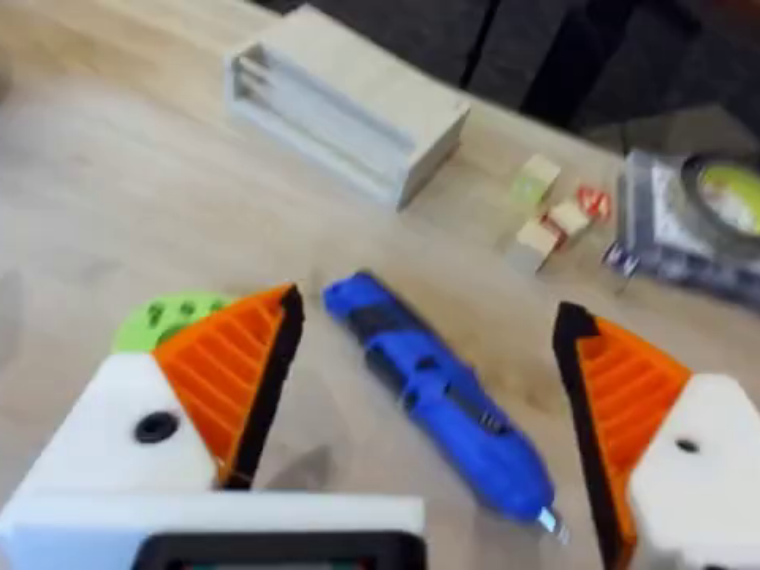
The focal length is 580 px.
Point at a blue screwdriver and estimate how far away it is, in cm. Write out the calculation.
Position in the image: (440, 395)
Endpoints: (347, 278), (554, 532)
Apparent size = √((554 − 347)² + (532 − 278)²) = 328 px
Actual size ≈ 21.2 cm
Depth = focal length × actual size ÷ apparent size = 580 × 21.2 ÷ 328 = 37.5 cm
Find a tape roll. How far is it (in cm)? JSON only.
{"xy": [733, 206], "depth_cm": 54.5}
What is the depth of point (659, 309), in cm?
50.4
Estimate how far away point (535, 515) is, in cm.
34.9
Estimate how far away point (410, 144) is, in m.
0.477
